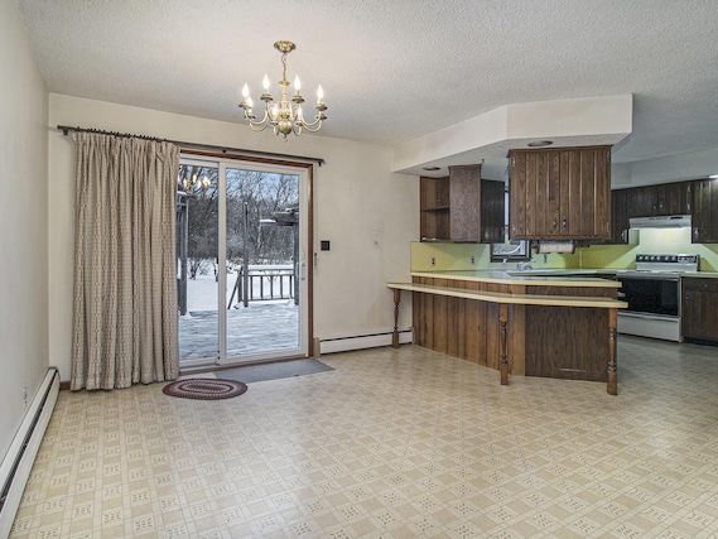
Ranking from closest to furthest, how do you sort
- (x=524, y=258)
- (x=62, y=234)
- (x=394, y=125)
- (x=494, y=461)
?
(x=494, y=461)
(x=62, y=234)
(x=394, y=125)
(x=524, y=258)

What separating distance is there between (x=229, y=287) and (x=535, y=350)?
10.8 ft

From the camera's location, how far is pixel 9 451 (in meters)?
2.13

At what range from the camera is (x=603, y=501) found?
217 cm

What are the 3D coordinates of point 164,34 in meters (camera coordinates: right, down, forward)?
(-1.26, -1.52, 2.78)

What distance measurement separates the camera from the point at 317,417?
3.27 m

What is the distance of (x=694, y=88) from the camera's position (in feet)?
12.0

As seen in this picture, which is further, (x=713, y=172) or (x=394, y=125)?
(x=713, y=172)

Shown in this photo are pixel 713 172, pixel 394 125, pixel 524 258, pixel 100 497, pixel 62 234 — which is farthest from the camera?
pixel 524 258

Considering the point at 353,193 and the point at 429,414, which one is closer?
the point at 429,414

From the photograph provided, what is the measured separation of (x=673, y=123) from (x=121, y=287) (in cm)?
577

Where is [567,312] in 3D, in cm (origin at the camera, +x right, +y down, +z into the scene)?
(208, 43, 436)

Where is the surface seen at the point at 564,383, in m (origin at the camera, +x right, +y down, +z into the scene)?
(1.99, 1.10, 4.21)

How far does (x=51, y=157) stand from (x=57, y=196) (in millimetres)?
341

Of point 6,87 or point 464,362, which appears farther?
point 464,362

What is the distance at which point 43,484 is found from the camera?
227 cm

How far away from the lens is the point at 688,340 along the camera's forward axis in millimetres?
6066

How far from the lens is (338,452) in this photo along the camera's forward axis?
2678 millimetres

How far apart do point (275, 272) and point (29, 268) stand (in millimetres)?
2491

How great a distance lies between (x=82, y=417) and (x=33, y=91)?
239 centimetres

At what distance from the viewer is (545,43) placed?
2.89 m

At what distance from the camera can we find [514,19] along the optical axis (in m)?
2.59

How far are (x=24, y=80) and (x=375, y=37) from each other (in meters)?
2.26
